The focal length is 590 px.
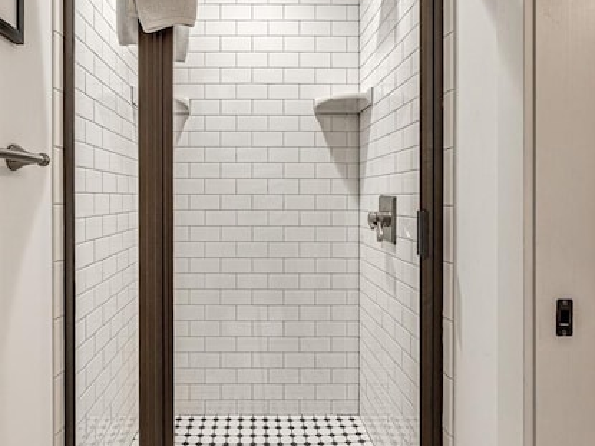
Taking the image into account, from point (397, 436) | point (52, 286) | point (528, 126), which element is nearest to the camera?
point (528, 126)

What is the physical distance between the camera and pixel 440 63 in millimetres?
1529

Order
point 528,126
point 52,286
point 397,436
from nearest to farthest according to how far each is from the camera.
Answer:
1. point 528,126
2. point 52,286
3. point 397,436

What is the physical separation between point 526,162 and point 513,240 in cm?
15

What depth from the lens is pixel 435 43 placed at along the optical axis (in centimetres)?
153

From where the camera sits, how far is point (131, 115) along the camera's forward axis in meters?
1.51

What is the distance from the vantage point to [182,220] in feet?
5.04

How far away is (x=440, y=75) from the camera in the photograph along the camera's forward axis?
1.53 m

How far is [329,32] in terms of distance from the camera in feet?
5.34

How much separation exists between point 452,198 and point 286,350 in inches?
24.4

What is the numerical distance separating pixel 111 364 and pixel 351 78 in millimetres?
1029

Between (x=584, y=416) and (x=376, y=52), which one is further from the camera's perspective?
(x=376, y=52)

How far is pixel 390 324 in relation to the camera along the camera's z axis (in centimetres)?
167

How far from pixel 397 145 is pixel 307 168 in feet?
0.83

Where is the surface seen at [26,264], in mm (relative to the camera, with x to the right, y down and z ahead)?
(-589, 91, 1237)

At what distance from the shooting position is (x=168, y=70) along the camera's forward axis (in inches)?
58.7

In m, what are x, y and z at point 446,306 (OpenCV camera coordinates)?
(0.38, 0.21, 1.55)

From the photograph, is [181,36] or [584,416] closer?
[584,416]

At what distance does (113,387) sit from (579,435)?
3.68 feet

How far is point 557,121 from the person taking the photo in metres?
1.13

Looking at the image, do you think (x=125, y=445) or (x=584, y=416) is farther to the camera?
(x=125, y=445)

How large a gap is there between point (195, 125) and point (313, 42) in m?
0.41

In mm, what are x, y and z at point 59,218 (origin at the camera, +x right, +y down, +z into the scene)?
(-599, -11, 1435)
